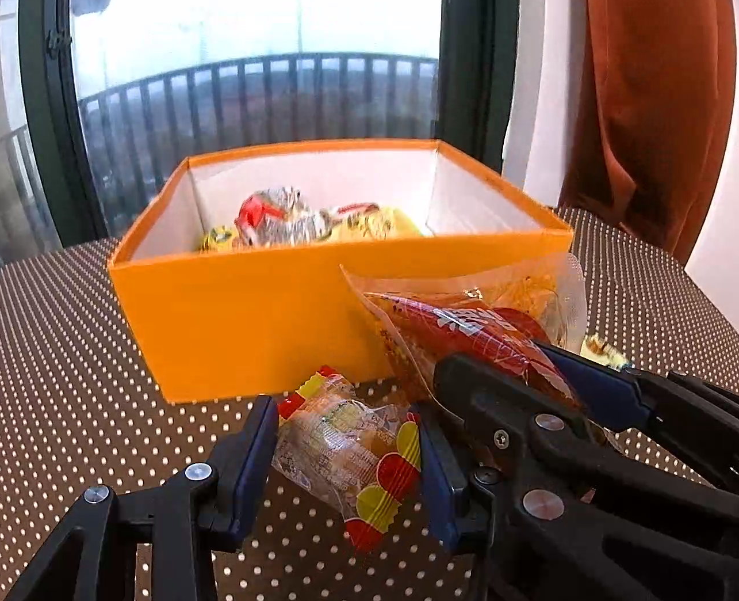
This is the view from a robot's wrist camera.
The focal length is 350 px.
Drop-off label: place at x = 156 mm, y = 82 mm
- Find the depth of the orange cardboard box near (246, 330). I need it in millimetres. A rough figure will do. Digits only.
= 195
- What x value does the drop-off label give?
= 156 mm
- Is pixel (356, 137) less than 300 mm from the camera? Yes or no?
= no
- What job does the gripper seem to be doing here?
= It seems to be picking up wrapped snacks or sweets, probably to put them in the box.
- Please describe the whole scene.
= An open orange box with a white inside sits on a table covered with a dark, white-dotted cloth, and it holds some wrapped items. Black gripper parts are in front, close to a clear wrapper with red and yellow ends and a larger clear packet with reddish contents. Behind the table are a window with a railing outside and a reddish-brown curtain.
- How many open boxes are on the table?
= Just one
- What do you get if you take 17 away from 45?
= Taking 17 away from 45 leaves 28.
